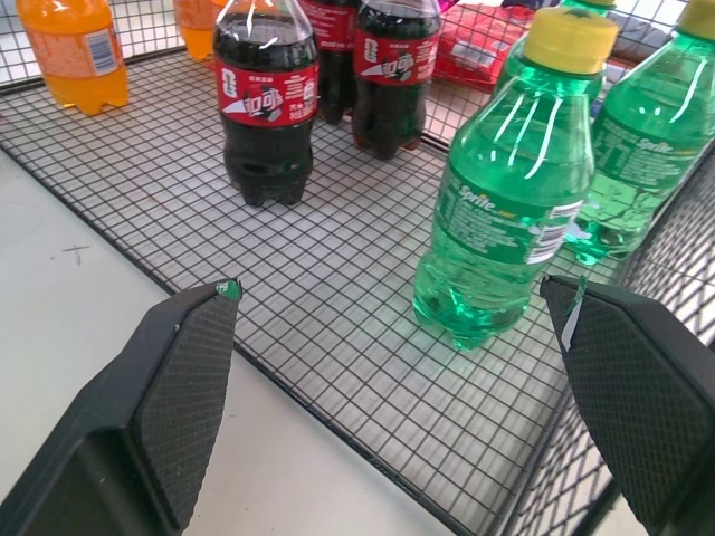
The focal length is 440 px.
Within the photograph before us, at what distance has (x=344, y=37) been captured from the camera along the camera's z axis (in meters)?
0.338

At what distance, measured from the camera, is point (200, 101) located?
0.425m

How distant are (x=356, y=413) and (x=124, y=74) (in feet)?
1.145

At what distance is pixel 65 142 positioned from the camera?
35.2 centimetres

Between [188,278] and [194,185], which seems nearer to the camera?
[188,278]

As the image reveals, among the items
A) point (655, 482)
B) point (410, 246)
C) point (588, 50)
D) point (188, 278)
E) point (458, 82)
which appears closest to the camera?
point (655, 482)

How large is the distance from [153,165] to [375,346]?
0.755 feet

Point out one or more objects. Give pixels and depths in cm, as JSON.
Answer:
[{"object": "bottle", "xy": [509, 190], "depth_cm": 17.2}]

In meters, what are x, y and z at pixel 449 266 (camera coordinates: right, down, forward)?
(0.046, -0.001, 0.210)

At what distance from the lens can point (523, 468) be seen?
20.8cm

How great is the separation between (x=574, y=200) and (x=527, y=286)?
5.1 cm

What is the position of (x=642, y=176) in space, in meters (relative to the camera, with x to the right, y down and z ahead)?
(0.167, -0.053, 0.253)

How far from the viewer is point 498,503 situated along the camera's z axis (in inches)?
7.68

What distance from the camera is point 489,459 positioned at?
210 mm

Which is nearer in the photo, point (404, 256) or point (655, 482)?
point (655, 482)

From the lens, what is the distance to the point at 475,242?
0.628 ft

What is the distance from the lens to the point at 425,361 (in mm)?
245

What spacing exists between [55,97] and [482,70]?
40.0 centimetres
